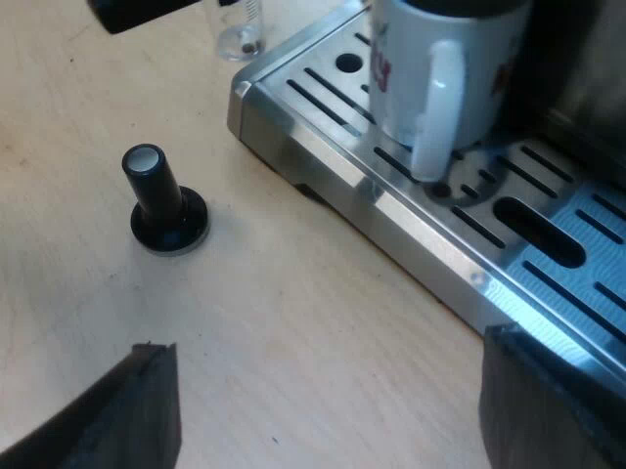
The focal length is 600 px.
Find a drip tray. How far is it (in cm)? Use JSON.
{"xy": [514, 239], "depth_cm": 32.7}
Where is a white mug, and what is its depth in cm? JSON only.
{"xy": [444, 54], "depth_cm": 28.8}
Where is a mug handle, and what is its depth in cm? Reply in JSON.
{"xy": [433, 147], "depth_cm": 29.5}
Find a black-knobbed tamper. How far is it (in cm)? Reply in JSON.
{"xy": [170, 224], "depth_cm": 38.5}
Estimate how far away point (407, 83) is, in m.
0.320
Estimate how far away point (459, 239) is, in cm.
32.9
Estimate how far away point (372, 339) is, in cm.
35.9
